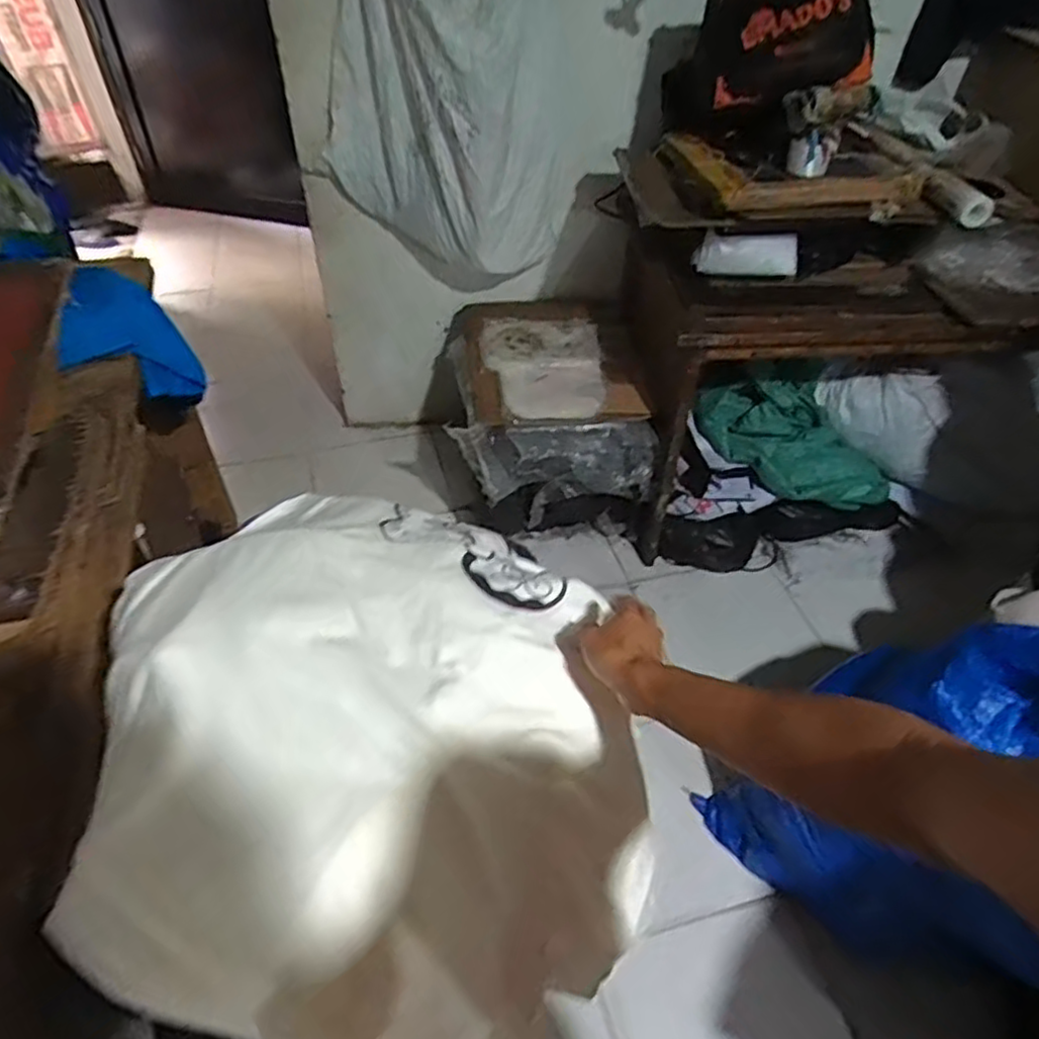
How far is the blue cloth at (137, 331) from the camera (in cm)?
129.6
